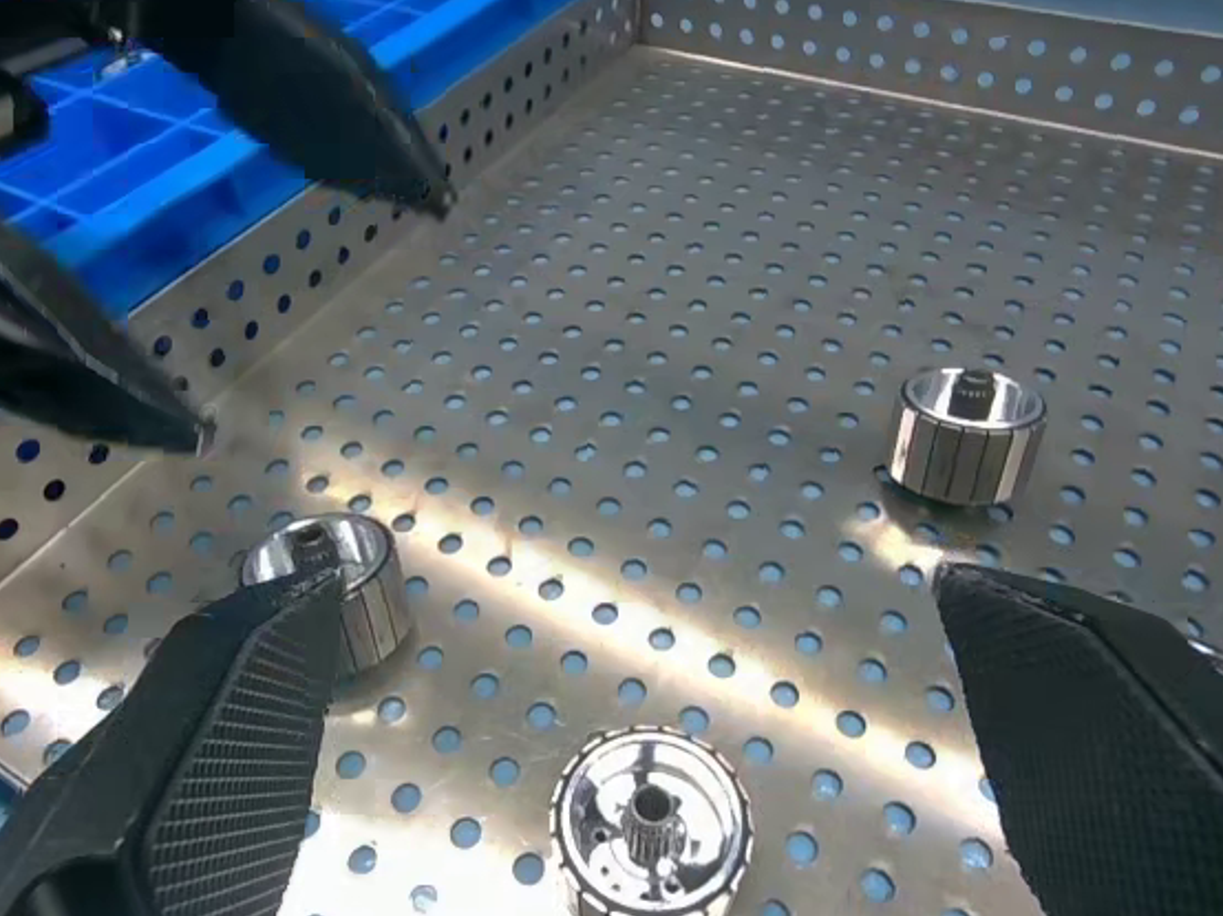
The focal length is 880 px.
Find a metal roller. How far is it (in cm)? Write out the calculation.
Pixel: (965, 429)
Edge pixels: (895, 417), (1034, 454)
Apparent size = √((1034 - 895)² + (454 - 417)²) = 144 px
True size ≈ 3.6 cm
Distance from the camera = focal length · true size / apparent size = 880 · 3.6 / 144 = 22.0 cm
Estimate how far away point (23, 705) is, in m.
0.214
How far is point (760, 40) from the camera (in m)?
0.434
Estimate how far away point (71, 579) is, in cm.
24.0
